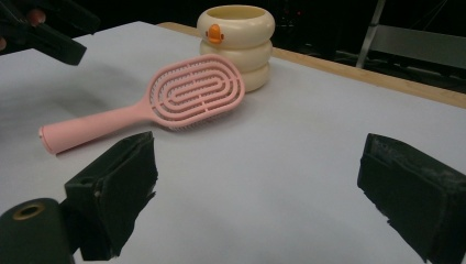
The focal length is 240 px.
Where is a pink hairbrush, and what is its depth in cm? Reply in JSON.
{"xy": [195, 90], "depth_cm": 28.2}
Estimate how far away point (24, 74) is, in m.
0.40
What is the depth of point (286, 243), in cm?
17.6
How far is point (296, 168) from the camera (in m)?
0.23
